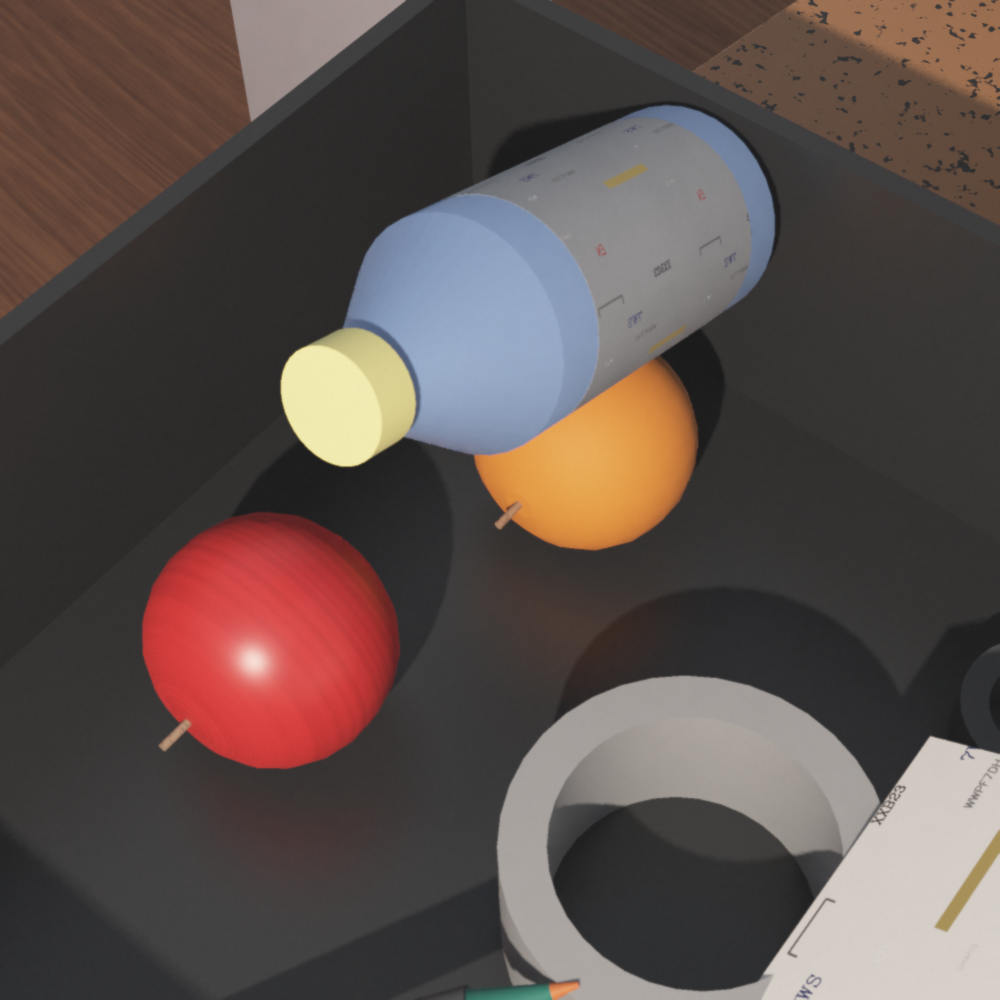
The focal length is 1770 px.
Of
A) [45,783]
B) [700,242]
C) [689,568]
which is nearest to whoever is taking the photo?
[700,242]

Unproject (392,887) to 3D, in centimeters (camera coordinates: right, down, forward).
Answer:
(-3.0, 11.0, 50.0)

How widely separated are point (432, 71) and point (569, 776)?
236 millimetres

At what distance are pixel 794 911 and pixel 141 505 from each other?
0.236 metres

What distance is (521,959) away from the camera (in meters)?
0.452

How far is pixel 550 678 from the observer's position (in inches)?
21.20

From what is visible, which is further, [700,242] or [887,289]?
[887,289]

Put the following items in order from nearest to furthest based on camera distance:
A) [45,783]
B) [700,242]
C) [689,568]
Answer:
[700,242]
[45,783]
[689,568]

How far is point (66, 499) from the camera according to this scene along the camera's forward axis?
0.526 m

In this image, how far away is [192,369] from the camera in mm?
544

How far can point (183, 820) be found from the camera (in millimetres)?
513

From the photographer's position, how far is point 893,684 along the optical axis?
535mm

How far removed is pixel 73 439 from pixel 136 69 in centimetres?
166.4

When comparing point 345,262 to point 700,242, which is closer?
point 700,242

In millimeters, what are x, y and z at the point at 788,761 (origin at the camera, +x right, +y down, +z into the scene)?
(77, 70, 472)

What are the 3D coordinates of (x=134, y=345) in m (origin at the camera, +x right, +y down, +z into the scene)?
(-0.106, -0.045, 0.513)

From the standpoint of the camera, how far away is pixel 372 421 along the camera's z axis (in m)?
0.406

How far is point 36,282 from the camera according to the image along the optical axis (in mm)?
1878

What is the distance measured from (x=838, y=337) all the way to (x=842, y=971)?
0.685 ft

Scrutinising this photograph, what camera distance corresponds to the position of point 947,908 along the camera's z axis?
41.9 centimetres

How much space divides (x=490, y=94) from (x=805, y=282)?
0.409 feet

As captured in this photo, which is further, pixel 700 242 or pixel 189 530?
pixel 189 530

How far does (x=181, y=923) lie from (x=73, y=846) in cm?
4.1
